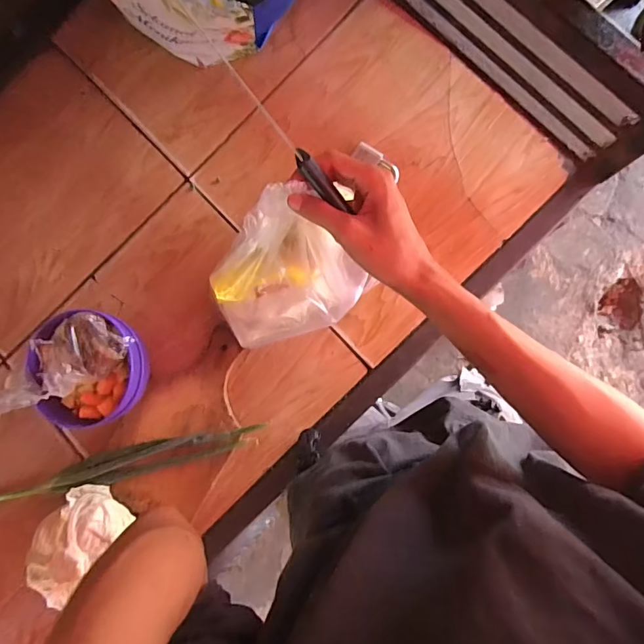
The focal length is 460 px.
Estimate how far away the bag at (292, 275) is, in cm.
50.1
